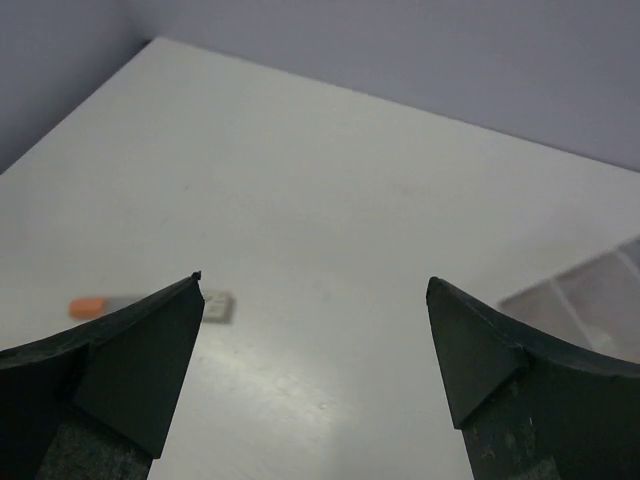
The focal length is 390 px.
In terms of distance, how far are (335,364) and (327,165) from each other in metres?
0.269

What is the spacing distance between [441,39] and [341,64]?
0.160 metres

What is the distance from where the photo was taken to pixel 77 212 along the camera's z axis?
549 mm

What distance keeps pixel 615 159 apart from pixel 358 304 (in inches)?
14.73

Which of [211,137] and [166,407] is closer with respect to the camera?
[166,407]

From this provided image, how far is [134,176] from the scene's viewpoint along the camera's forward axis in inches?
22.58

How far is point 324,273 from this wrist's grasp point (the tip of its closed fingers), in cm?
31.1

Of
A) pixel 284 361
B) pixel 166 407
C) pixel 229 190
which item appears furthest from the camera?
pixel 229 190

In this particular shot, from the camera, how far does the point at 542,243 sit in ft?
1.471

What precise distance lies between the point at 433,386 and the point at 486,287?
12.4cm

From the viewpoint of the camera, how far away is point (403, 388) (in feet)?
1.264

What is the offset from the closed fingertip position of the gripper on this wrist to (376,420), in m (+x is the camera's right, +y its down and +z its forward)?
(0.051, 0.156, 0.224)

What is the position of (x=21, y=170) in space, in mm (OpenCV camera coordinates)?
(-481, -104, 607)

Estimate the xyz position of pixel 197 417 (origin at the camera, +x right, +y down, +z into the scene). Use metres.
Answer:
(-0.132, 0.182, 0.392)

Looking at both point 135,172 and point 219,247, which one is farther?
point 135,172

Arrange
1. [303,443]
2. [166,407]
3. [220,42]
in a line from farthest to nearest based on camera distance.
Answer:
[220,42], [303,443], [166,407]

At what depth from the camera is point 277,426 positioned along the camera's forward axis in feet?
1.247

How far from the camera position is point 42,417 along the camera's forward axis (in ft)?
0.222

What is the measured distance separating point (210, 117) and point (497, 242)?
463 millimetres

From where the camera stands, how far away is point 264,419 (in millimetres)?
385

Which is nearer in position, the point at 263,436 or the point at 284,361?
the point at 263,436

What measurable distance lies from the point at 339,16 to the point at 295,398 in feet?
1.541

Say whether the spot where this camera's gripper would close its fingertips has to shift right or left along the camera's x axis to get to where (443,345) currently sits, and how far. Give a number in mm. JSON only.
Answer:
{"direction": "right", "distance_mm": 44}

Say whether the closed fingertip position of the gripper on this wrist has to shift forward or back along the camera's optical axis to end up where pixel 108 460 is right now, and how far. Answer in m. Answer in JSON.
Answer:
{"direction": "back", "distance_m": 0.061}

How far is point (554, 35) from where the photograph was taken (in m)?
0.408

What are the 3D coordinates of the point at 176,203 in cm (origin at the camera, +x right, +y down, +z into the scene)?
(-20.9, -4.6, 53.8)

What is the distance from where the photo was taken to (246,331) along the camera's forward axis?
433 mm
